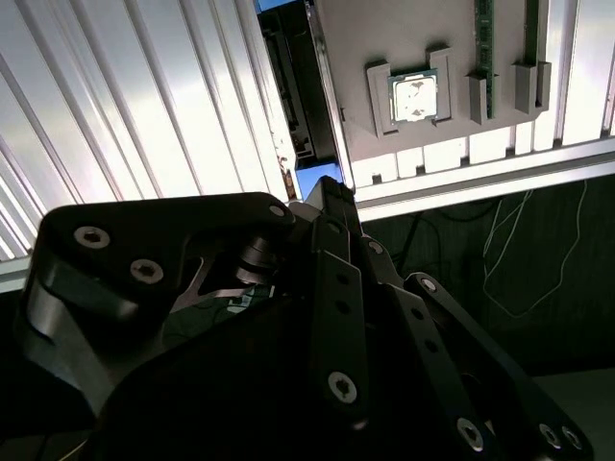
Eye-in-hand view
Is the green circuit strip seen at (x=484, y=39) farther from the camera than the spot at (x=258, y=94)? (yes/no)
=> No.
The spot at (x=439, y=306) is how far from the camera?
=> 11.1 centimetres.
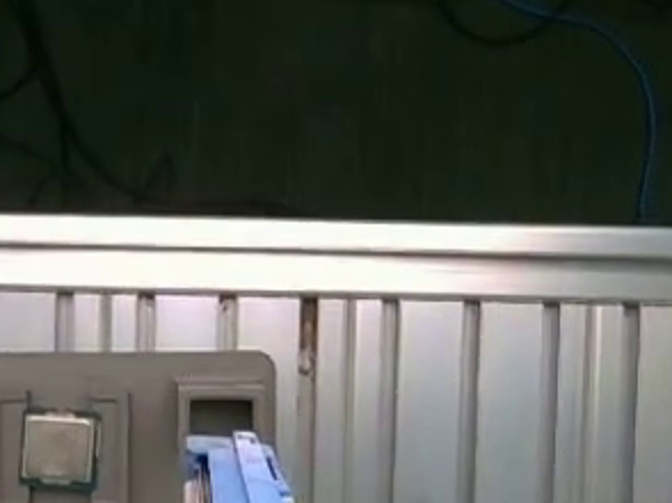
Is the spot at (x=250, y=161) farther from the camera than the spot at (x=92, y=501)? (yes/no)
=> Yes.
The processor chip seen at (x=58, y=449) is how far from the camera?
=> 40.4 centimetres.
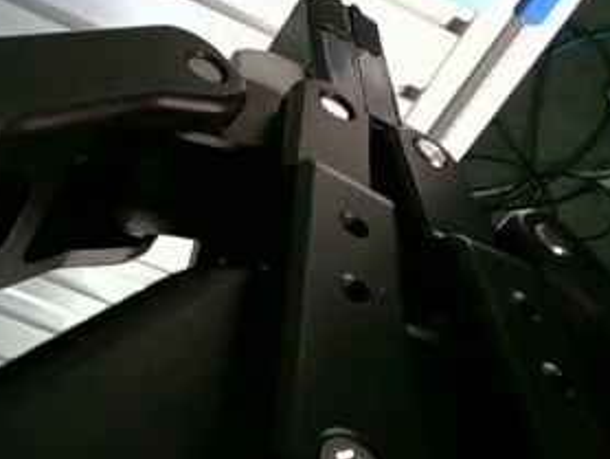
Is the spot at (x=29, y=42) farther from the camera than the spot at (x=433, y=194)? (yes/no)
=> No.
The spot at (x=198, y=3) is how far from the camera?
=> 37.8 centimetres.
